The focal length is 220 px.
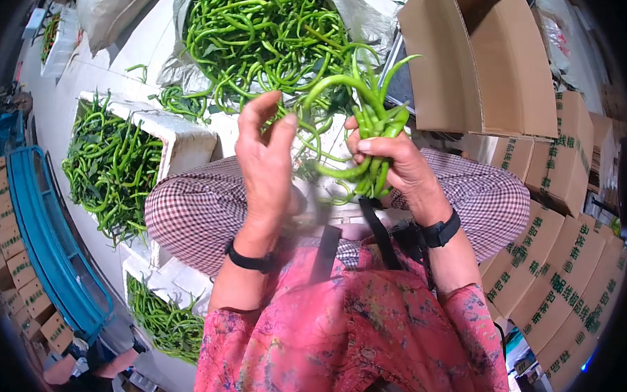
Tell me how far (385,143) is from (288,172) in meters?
0.12

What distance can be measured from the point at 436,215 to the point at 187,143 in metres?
0.54

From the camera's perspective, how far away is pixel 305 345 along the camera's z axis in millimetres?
199

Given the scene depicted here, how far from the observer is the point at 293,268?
0.38m

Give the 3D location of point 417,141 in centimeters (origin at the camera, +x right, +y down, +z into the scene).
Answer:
(33.1, -16.9, 61.9)

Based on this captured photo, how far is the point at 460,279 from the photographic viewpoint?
0.26 m

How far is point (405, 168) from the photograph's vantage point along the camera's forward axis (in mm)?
248

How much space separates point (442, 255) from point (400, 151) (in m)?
0.17

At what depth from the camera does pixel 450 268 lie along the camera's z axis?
26.8 centimetres

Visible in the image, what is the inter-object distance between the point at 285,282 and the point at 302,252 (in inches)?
2.59

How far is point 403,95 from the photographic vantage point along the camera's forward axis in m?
0.50

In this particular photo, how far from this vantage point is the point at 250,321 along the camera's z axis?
262 mm

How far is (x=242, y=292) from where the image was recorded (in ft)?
0.89

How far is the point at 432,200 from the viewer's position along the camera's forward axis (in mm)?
266

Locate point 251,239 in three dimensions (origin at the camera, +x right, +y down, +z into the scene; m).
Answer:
(-0.072, 0.051, 0.243)

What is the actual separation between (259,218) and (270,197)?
3.0cm

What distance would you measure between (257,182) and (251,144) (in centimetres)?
4.2

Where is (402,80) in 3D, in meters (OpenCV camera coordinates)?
(0.243, -0.305, 0.485)
